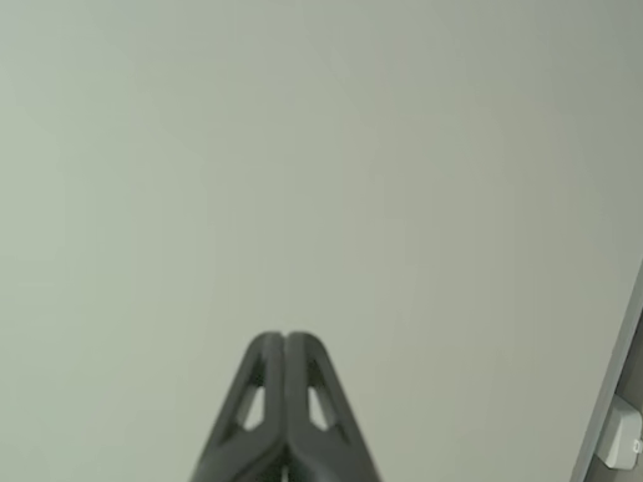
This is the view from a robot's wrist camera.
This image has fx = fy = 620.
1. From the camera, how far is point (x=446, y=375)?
82.6cm
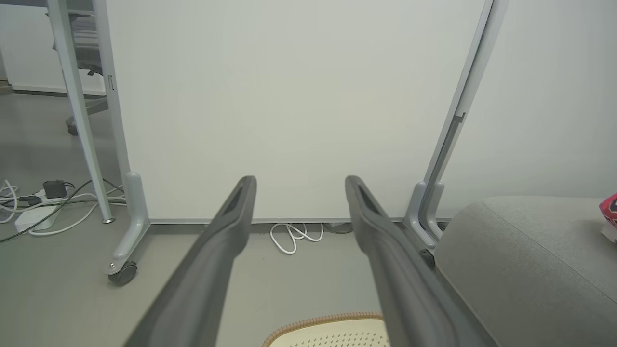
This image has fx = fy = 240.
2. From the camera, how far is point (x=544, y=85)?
76.7cm
